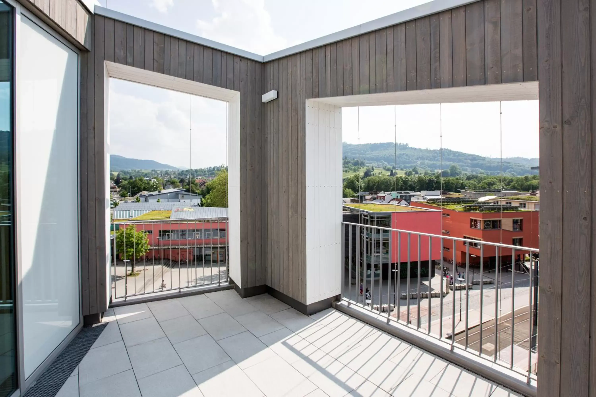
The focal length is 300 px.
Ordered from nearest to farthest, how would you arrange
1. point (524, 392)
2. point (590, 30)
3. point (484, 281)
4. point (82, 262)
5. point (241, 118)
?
point (590, 30), point (524, 392), point (484, 281), point (82, 262), point (241, 118)

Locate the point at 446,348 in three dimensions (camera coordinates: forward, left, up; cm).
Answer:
(220, -110, -111)

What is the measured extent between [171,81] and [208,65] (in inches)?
16.7

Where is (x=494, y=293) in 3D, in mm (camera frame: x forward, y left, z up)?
(2008, -1328, -643)

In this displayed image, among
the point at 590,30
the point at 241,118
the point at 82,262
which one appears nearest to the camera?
the point at 590,30

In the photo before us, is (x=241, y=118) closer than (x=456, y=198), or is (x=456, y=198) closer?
(x=456, y=198)

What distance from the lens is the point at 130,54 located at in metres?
2.73

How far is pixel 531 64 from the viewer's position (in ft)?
5.62

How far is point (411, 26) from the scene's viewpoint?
2.26 m

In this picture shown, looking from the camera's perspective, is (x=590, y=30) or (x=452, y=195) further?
(x=452, y=195)

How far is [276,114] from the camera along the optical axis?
335 cm

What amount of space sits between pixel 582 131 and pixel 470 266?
143 cm

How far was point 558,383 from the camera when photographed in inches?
43.3

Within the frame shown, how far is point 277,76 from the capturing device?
334 centimetres

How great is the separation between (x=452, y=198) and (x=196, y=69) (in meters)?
2.74

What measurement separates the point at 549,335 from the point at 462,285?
47.7 inches

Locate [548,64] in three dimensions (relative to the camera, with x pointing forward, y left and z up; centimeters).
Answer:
(113, -95, 51)

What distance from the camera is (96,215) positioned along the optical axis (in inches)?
104

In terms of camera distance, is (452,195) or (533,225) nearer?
(533,225)

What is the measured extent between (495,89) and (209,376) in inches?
107

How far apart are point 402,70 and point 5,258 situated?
2.92 m

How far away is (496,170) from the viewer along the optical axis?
2.18 m

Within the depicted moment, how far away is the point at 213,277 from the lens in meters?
3.82
